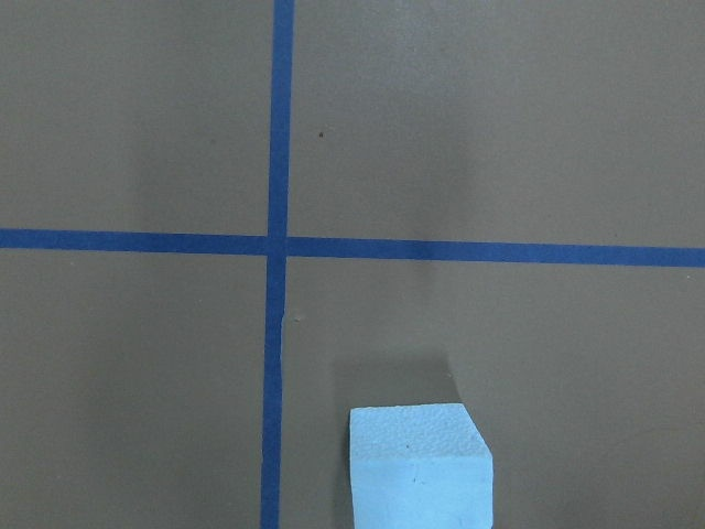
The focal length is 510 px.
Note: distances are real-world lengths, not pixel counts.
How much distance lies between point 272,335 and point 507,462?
5.68 inches

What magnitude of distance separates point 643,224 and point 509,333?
0.297 feet

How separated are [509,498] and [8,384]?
275 millimetres

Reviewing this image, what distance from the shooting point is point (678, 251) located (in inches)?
10.55

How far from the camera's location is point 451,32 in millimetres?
255

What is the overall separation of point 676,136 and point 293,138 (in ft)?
0.650

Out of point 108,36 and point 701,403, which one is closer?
point 108,36

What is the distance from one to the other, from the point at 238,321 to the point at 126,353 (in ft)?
0.201

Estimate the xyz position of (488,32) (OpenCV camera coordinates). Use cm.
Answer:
(6.8, -11.6, 25.6)

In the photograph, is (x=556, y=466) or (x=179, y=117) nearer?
(x=179, y=117)

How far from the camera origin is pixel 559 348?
27.1 centimetres

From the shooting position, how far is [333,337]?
10.52 inches

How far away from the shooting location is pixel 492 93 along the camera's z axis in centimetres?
25.8

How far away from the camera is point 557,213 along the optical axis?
26.4 cm

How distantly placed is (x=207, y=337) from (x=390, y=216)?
0.114 meters

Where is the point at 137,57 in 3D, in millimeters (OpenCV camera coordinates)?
(-107, -102, 253)

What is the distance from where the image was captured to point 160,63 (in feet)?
0.831

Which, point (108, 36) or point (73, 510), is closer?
point (108, 36)

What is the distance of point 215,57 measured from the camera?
254mm

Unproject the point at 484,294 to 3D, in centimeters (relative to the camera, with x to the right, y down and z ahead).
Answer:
(6.9, 1.7, 26.7)

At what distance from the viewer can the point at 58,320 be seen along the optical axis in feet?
0.864
